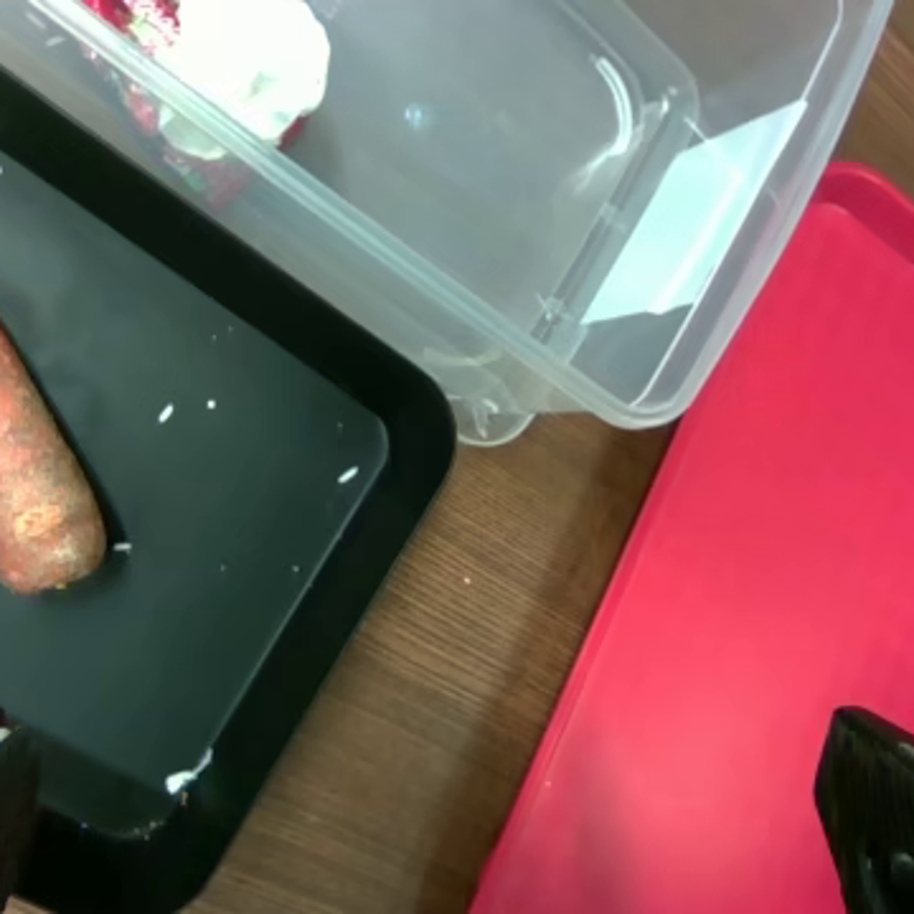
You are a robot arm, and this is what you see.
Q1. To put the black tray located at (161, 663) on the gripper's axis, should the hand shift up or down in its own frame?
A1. down

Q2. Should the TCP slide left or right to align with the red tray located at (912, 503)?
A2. right

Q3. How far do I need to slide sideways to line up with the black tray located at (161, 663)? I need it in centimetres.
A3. 8.6 left

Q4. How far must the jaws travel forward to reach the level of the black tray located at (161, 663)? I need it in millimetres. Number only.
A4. 143

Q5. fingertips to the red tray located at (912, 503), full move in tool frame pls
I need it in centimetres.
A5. 23.3 right, 11.9 down, 27.1 forward

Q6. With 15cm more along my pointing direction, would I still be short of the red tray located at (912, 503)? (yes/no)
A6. Yes

